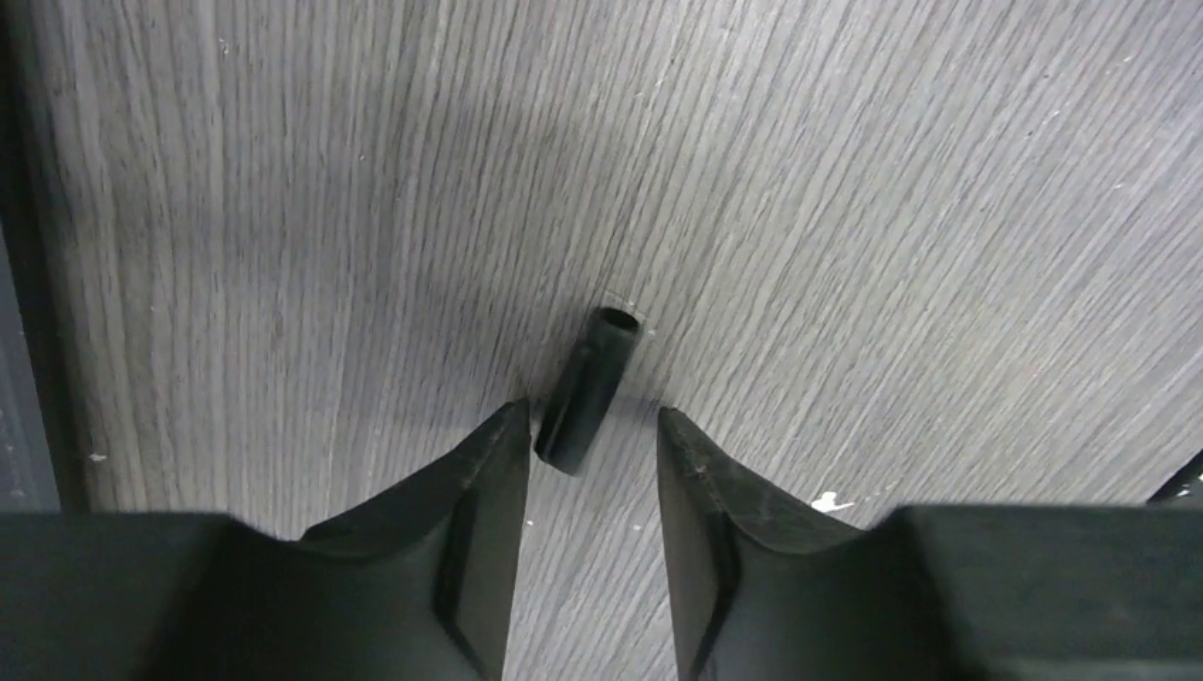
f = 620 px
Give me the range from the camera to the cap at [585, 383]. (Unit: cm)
14.3
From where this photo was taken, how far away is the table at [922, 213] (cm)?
13.2
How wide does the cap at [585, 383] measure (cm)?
1.3
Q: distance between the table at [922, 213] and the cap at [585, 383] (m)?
0.083
